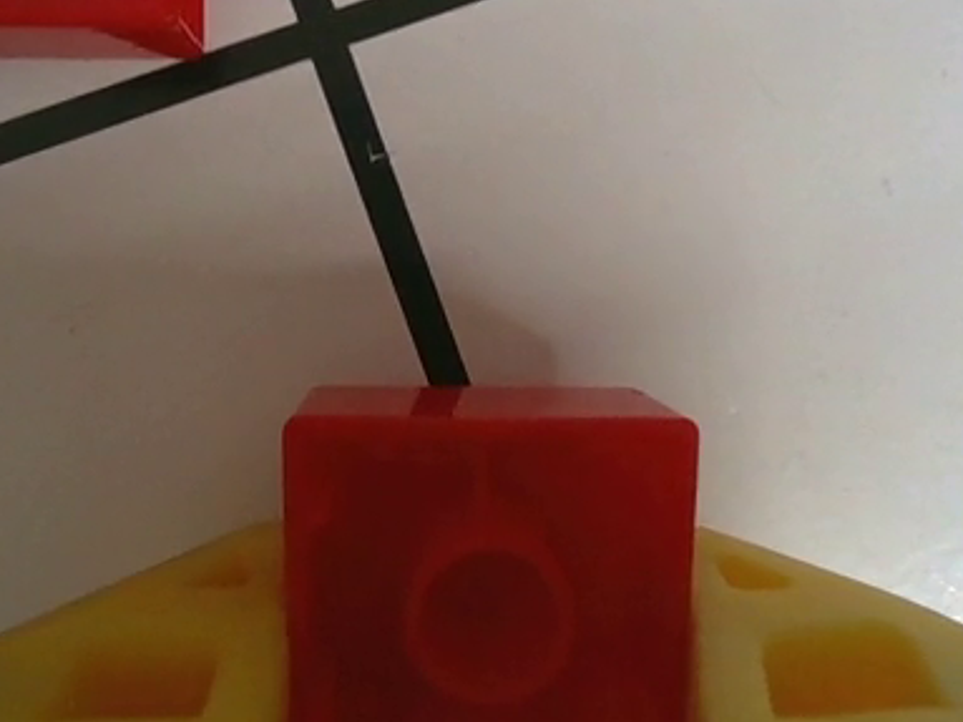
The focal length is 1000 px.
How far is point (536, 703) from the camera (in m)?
0.070
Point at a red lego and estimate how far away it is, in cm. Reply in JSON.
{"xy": [489, 547], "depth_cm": 6.9}
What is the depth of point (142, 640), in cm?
7.0
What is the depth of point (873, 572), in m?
0.104
